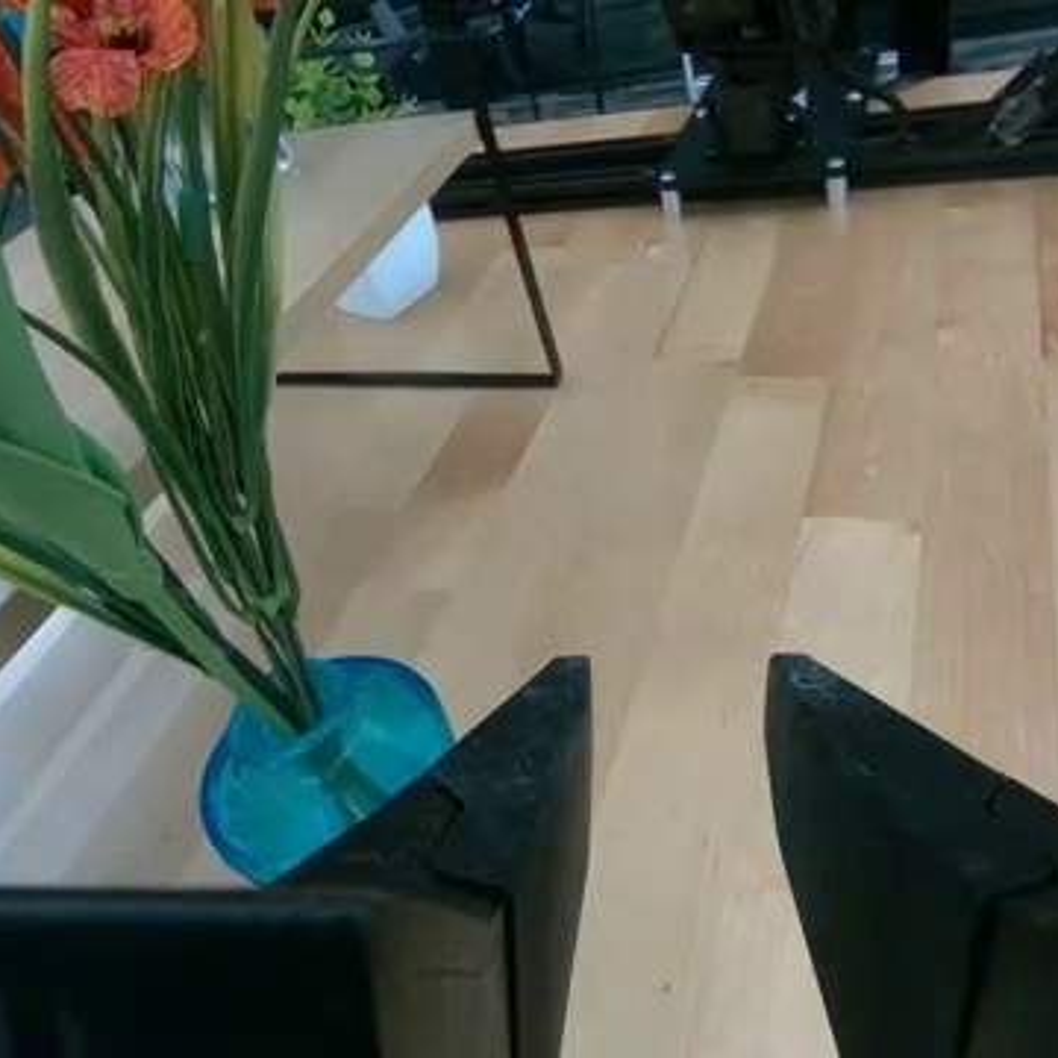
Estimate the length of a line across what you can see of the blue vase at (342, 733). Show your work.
Actual size ~ 7.2 cm
Opposite edges: (205, 831), (421, 677)
Apparent size = sqrt((421 - 205)**2 + (831 - 677)**2) = 265 px
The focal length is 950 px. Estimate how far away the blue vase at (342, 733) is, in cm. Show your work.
Distance = focal length * actual size / apparent size = 950 * 7.2 / 265 = 25.8 cm
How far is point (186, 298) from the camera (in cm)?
19.6
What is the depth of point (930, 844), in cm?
6.5
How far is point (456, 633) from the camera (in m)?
0.397
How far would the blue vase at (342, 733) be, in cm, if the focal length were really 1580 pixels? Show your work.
Distance = focal length * actual size / apparent size = 1580 * 7.2 / 265 = 42.9 cm
